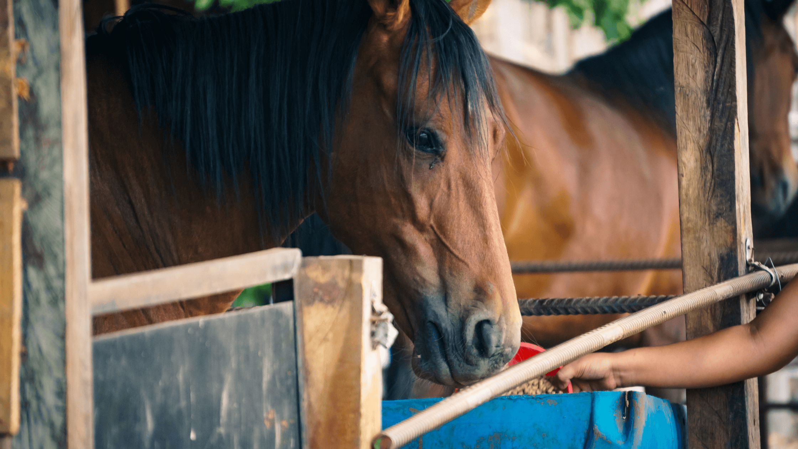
Calculate the distance from the point at (119, 252) to the blue plastic tub near (554, 423). Use a full sentence.
As the crow flies, the point at (119, 252) to the blue plastic tub near (554, 423) is 2.8 ft.
Q: distance between the point at (444, 80) and the point at (252, 360)? Use a full sentence.
From the point at (444, 80) to the point at (252, 360) it is 2.5 ft.
Does the blue plastic tub near (554, 423) lie beyond 9.2 ft of the camera? Answer yes or no.
no
Depth to the point at (388, 177), please. Use a full sentence.
From the lens, the point at (388, 177) is about 6.0 ft away.
is the point at (119, 252) further away than 3.6 ft from cam
Answer yes or no.
yes
Can you tell how far the point at (252, 360) is from the camera? Use a full sentence.
The point at (252, 360) has a depth from the camera of 4.0 ft.
The point at (444, 80) — depth? Use a full sentence.
From the viewpoint of this photo, the point at (444, 80) is 5.9 ft away.
